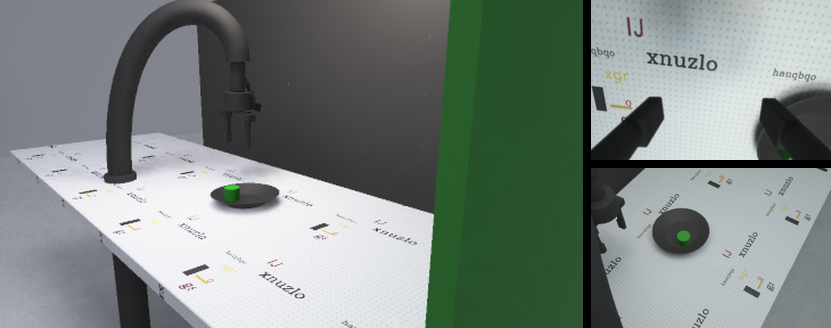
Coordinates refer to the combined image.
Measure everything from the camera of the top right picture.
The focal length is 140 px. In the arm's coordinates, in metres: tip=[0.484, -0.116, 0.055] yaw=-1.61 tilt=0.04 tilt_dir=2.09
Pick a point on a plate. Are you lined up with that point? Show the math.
Plate: at (830, 127)
Spot straight below the gripper: (714, 73)
Gap right in the image ≈ 0.189 m
Gap up in the image ≈ -0.086 m
Image right, in the arm's axes = (cos(yaw), sin(yaw)) = (cos(-1.61), sin(-1.61)) = (-0.039, -0.999)
Image up, in the arm's axes = (-sin(yaw), cos(yaw)) = (0.999, -0.039)
Move = gap right · image right + gap up · image up = 0.189 · (-0.039, -0.999) + (-0.086) · (0.999, -0.039) = (-0.093, -0.185) m
Target = tip + move = (0.484, -0.116) + (-0.093, -0.185) = (0.391, -0.301) m
Length of the move = √((-0.093)² + (-0.185)²) = 0.207 m
Lined up (within 0.02 m)? 0.207 ≥ 0.02, so no
